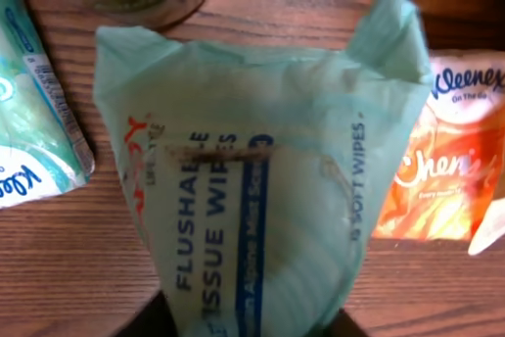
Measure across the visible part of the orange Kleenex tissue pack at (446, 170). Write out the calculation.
Actual span ≈ 7.4 cm
Edge pixels: (425, 239), (485, 50)
Span in pixels = sqrt((485 - 425)^2 + (239 - 50)^2) = 198 px
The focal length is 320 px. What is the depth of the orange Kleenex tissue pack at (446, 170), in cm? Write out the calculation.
Distance from the camera = focal length * actual span / span in pixels = 320 * 7.4 / 198 = 12.0 cm
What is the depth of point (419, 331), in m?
0.182
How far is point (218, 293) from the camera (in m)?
0.062
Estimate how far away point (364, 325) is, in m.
0.178
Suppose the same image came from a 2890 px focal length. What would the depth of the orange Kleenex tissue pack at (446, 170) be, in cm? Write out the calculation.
Distance from the camera = focal length * actual span / span in pixels = 2890 * 7.4 / 198 = 108.0 cm
